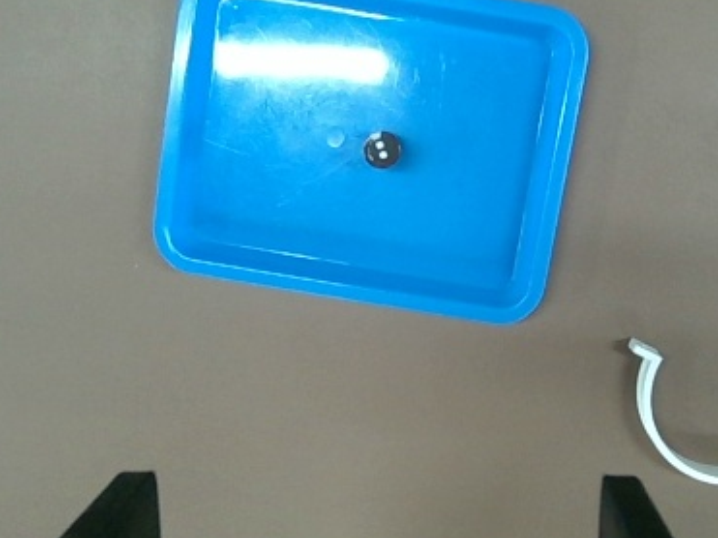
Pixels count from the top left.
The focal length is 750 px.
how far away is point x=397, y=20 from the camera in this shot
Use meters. 0.619m
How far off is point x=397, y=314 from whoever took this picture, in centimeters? 66.4cm
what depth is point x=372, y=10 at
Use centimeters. 61.8cm
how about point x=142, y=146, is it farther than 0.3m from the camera Yes
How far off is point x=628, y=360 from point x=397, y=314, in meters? 0.209m
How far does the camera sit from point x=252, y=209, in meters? 0.661m
